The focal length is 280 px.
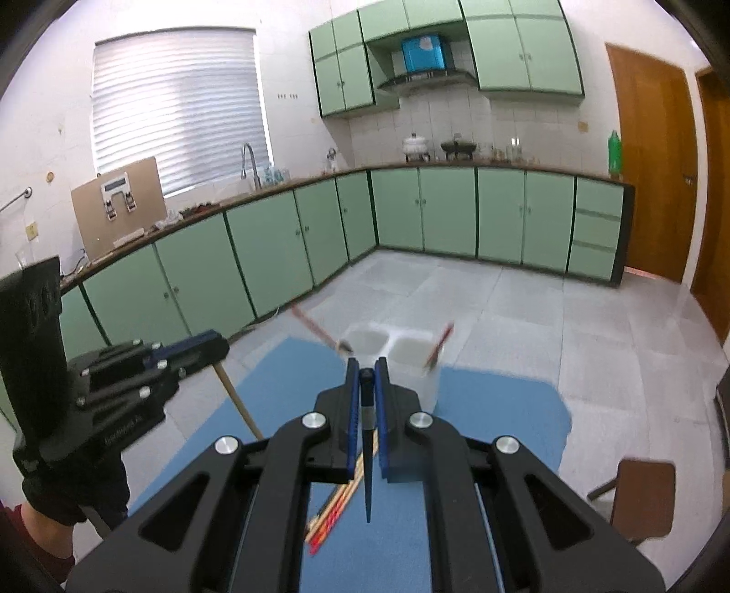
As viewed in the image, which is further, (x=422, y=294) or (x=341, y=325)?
(x=422, y=294)

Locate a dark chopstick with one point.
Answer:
(367, 461)

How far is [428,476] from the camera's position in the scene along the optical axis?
0.06m

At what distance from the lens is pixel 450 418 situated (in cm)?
39.6

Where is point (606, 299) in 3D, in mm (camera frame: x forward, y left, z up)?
(1361, -1596, 1)

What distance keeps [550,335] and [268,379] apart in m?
1.33

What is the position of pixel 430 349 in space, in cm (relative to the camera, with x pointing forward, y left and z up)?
(38.8, -9.1, -7.2)

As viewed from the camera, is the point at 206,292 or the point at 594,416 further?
the point at 206,292

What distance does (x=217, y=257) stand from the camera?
4.367 ft

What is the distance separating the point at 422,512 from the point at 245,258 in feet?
4.93

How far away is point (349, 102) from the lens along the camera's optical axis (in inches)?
80.04

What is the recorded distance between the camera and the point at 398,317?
5.130 feet

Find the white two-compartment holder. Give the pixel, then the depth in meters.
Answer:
(402, 347), 0.398 meters

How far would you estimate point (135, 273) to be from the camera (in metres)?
0.97

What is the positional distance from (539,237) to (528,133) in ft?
3.02

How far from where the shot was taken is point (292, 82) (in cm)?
188.7

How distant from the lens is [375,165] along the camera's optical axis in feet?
7.21

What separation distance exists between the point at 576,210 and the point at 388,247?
1665 mm

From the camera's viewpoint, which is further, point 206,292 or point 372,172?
point 372,172
